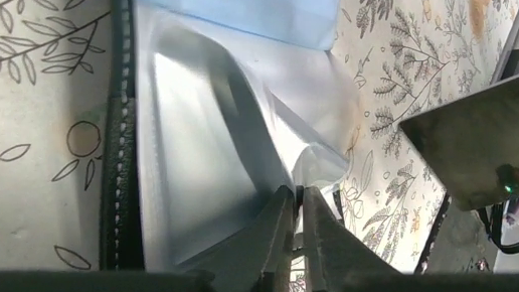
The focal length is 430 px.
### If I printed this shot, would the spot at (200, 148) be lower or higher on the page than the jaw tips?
higher

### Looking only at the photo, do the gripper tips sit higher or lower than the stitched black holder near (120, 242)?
higher

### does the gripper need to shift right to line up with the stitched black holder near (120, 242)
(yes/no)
no

